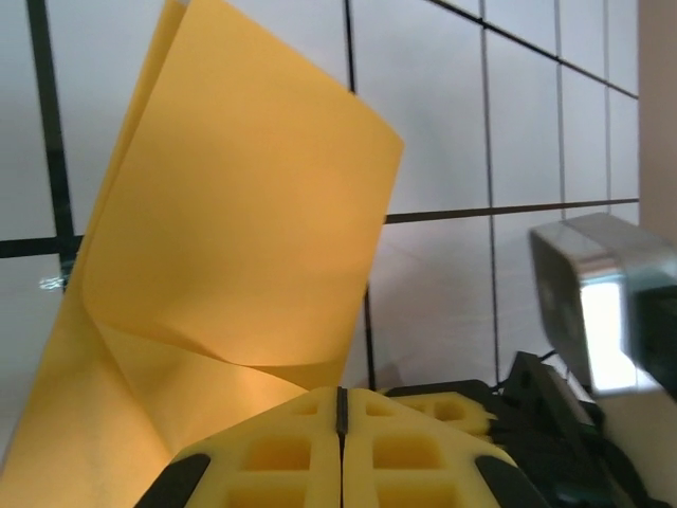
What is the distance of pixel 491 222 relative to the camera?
231 mm

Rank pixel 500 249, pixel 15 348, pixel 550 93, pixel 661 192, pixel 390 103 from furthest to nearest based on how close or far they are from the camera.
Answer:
pixel 661 192
pixel 550 93
pixel 500 249
pixel 390 103
pixel 15 348

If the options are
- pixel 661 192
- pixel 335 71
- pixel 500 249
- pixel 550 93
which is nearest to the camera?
pixel 335 71

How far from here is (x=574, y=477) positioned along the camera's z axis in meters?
0.111

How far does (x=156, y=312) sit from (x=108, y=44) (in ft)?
0.232

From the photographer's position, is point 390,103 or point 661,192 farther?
point 661,192

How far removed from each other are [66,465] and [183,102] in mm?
99

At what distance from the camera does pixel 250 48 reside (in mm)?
132

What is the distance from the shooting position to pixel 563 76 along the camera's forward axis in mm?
292

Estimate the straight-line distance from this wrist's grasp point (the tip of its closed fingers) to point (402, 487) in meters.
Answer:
0.037

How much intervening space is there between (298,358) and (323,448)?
81 millimetres

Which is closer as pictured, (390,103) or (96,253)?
(96,253)

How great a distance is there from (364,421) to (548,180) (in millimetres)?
258

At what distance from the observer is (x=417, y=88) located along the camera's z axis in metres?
0.187

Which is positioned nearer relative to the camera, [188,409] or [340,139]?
[188,409]

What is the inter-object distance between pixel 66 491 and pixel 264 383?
0.190 feet

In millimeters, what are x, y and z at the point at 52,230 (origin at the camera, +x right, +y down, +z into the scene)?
(-68, -6, 99)

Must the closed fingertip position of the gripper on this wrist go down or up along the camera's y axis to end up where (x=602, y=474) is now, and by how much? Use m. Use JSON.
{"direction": "down", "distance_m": 0.028}

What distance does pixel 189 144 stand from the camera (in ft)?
0.394

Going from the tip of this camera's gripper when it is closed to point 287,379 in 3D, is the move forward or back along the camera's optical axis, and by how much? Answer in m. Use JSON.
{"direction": "forward", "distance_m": 0.049}

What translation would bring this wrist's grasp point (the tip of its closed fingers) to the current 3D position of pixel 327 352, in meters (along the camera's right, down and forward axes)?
(-0.005, 0.001, 0.061)

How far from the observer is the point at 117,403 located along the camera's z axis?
0.356 ft

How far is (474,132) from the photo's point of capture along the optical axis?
0.713 feet

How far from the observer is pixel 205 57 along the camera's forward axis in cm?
12.2

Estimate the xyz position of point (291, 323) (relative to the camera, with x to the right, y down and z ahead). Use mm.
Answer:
(-16, 23, 145)

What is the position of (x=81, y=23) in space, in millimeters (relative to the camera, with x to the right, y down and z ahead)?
(-63, -57, 102)
